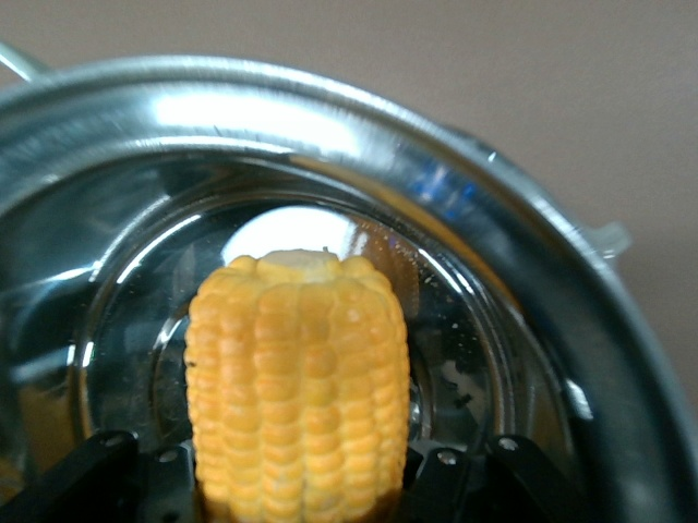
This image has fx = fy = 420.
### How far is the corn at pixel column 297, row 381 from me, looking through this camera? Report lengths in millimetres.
88 mm

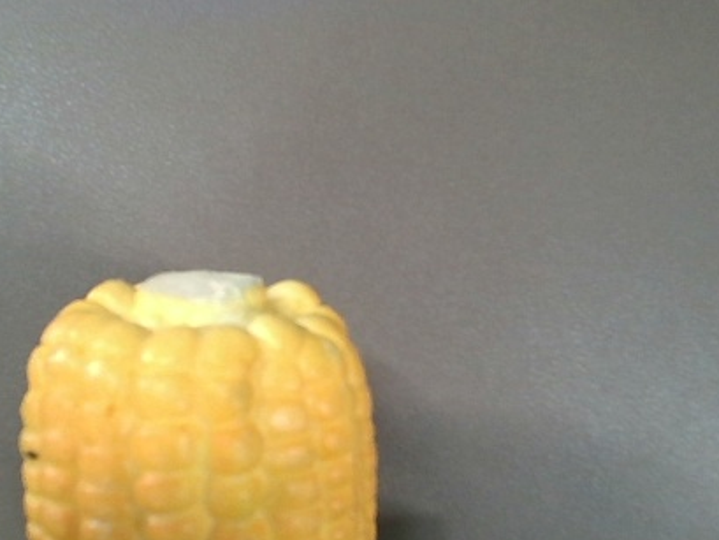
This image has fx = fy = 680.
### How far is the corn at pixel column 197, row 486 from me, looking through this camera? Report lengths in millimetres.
96 mm

